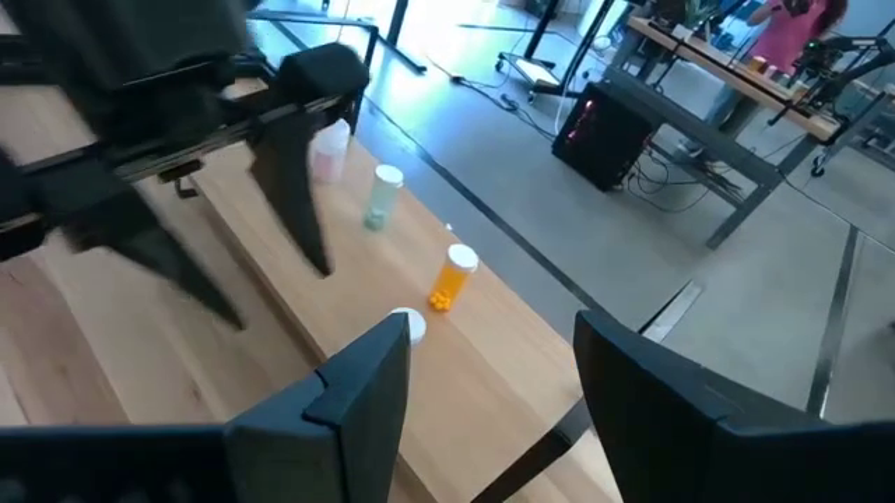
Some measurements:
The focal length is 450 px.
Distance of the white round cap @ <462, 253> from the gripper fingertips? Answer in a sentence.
The distance from the fingertips to the white round cap @ <462, 253> is 0.264 m.

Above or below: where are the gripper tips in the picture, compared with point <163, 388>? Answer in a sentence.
In the picture, the gripper tips are above point <163, 388>.

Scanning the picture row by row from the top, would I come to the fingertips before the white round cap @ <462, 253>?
No.

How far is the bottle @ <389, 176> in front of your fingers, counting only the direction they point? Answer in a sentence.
Ignoring sideways offset, the bottle @ <389, 176> is ahead of the fingertips along the gripper's axis by 0.318 m.

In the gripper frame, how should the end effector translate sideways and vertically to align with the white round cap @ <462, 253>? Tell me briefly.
Shift 0.006 m to the left and 0.076 m down.

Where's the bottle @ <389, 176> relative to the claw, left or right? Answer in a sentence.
The side of the gripper that the bottle @ <389, 176> is on is the left.

